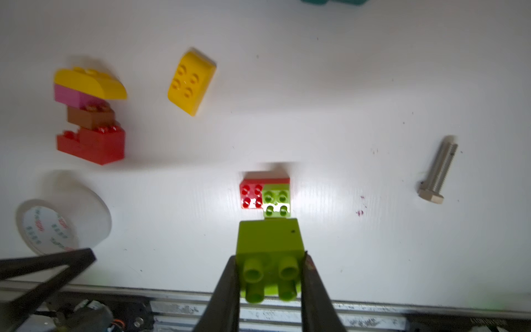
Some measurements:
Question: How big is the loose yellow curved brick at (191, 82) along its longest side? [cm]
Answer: 6.6 cm

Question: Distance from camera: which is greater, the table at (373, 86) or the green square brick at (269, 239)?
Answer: The table

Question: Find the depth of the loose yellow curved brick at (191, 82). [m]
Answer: 0.210 m

